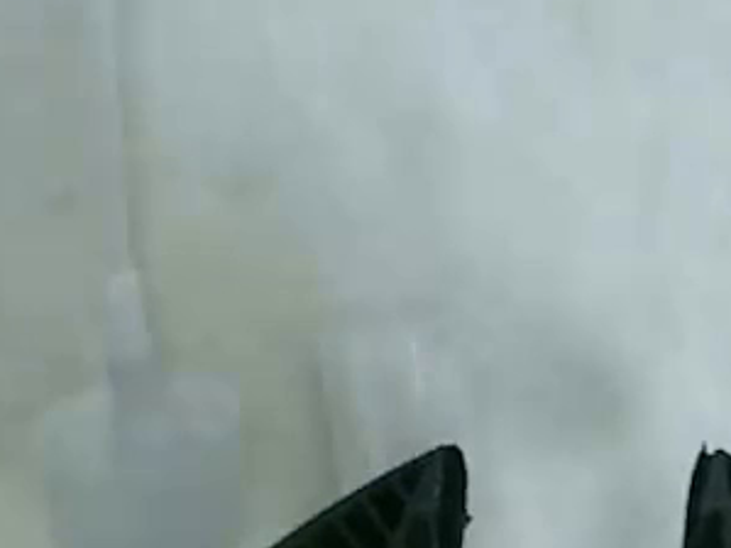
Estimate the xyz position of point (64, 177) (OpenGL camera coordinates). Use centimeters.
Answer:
(-3.5, 1.1, -13.9)

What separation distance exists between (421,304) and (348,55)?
3.0 centimetres

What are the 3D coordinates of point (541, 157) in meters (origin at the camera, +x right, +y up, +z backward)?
(0.020, 0.013, -0.127)

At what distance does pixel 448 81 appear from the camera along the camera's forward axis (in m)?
0.13

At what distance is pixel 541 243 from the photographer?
5.10 inches

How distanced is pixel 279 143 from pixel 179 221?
0.02 m

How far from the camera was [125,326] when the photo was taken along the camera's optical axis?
142 millimetres

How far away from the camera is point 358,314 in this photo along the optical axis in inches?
5.35

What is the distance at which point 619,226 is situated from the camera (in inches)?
5.01

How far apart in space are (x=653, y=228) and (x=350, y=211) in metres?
0.04

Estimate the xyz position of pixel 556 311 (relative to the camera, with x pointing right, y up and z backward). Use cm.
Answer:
(2.3, -0.4, -13.1)

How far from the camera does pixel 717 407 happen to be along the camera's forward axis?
130 mm

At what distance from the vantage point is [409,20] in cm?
12.7

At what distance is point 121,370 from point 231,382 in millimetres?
14

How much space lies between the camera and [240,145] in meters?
0.13

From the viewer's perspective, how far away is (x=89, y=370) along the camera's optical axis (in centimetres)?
14.5

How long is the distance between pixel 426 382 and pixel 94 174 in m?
0.05
